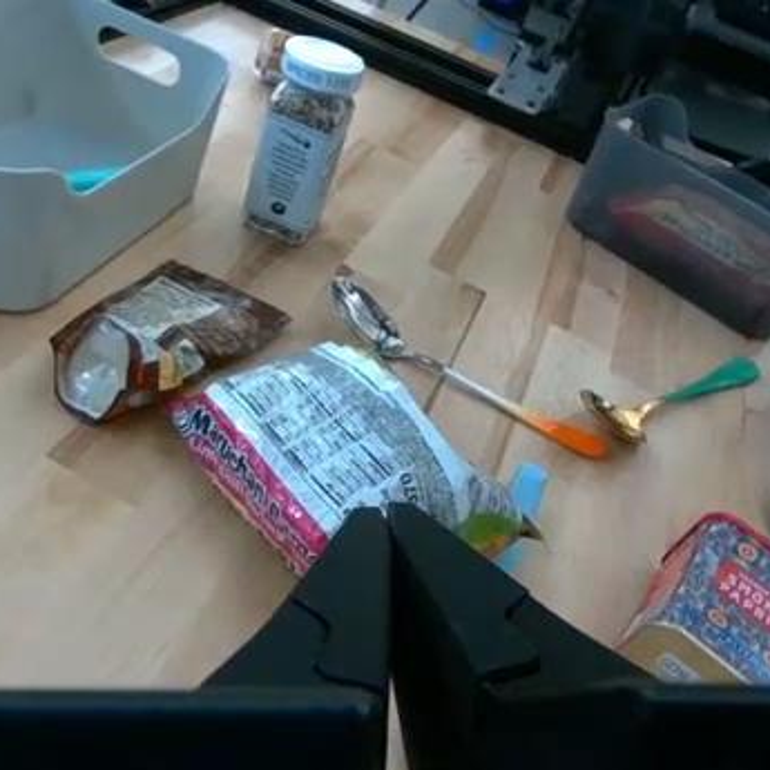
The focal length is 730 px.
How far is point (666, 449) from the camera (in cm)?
40.4
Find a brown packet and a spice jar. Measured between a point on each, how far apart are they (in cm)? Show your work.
Brown packet: pixel (181, 322), depth ≈ 35.2 cm
Spice jar: pixel (311, 103), depth ≈ 38.6 cm
Difference across the image ≈ 13.7 cm
Depth difference = 38.6 - 35.2 = 3.4 cm
Straight-line distance = sqrt(difference across the image^2 + depth difference^2) = sqrt(13.7^2 + 3.4^2) = 14.1 cm
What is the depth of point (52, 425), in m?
0.30
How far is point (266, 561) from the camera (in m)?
0.29
